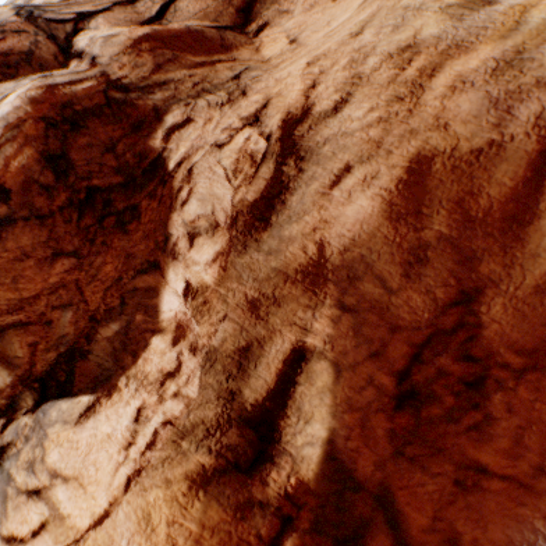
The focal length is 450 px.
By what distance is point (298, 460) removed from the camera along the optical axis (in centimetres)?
501

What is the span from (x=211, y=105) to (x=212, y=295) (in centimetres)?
356

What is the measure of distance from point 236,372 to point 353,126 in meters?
3.54

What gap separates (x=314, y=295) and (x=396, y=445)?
2019 millimetres

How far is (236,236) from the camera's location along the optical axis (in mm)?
6205

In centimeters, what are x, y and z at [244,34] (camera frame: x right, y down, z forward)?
(-67, -509, 1050)

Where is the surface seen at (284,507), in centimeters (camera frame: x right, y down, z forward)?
(13, 268, 477)

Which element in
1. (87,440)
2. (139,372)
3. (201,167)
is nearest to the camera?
(87,440)

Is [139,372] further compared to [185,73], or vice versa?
[185,73]

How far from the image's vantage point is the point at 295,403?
5368 millimetres

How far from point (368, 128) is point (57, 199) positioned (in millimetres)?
4962

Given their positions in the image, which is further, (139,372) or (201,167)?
(201,167)

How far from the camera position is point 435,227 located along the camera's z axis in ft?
17.7

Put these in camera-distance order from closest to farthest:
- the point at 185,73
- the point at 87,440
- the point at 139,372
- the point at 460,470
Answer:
the point at 460,470 → the point at 87,440 → the point at 139,372 → the point at 185,73

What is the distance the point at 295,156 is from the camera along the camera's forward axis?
6.32 m

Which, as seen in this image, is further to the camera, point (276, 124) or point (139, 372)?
point (276, 124)

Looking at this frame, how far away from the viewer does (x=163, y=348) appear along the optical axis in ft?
20.6

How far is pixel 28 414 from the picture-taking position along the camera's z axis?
6.55m

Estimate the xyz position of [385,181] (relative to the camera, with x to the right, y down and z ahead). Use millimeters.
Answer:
(1325, -1049, 5677)

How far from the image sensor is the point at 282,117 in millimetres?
6886

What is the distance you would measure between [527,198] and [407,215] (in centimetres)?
124

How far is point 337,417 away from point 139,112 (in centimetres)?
603

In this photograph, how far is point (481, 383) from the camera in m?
5.13
